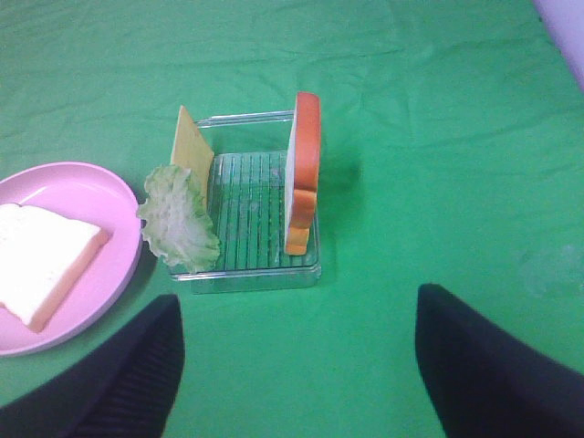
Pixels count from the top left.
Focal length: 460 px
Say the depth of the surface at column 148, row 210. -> 37.7 cm
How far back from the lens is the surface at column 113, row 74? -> 63.6 cm
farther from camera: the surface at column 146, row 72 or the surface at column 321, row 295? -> the surface at column 146, row 72
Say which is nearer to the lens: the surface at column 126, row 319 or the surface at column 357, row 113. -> the surface at column 126, row 319
